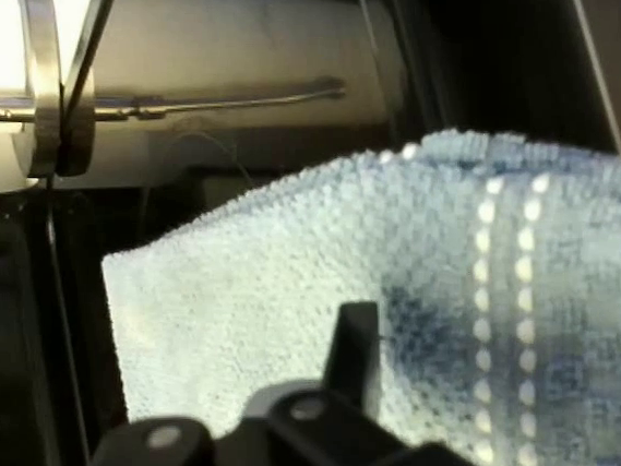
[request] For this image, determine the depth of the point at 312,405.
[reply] Estimated at 11.8 cm.
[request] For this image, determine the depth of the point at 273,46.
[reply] Estimated at 25.1 cm.
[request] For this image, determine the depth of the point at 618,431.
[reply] Estimated at 12.9 cm.
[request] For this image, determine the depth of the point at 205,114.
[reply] Estimated at 31.8 cm.
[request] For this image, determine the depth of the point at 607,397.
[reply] Estimated at 12.9 cm.
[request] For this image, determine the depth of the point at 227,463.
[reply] Estimated at 11.5 cm.
